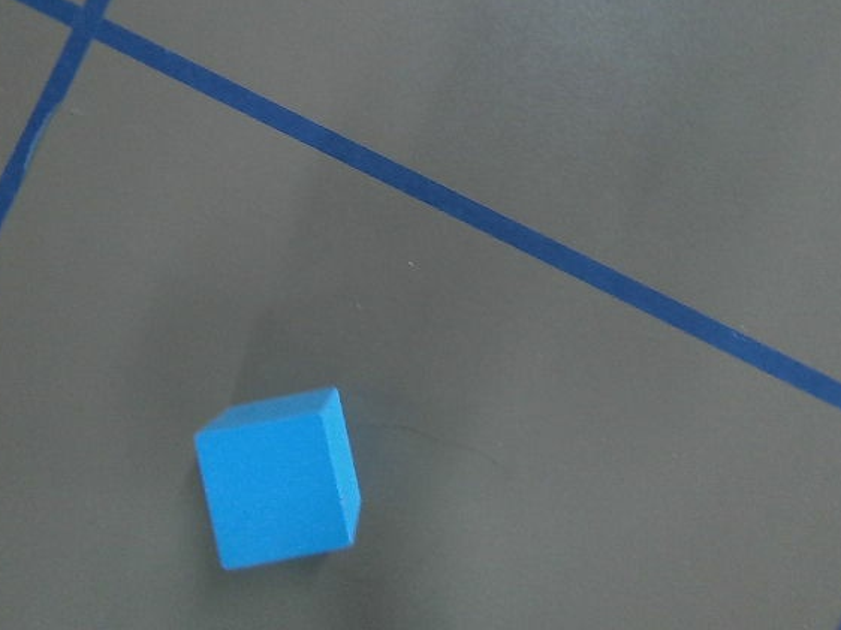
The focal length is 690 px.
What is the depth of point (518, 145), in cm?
29.9
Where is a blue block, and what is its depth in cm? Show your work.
Position in the image: (276, 466)
Edge pixels: (264, 402), (294, 556)
Span in the image = √((294 − 264)² + (556 − 402)²) = 157 px
True span ≈ 6.1 cm
Distance from the camera = focal length × true span / span in the image = 690 × 6.1 / 157 = 26.8 cm
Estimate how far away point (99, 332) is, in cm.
30.5
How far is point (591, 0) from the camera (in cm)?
29.8
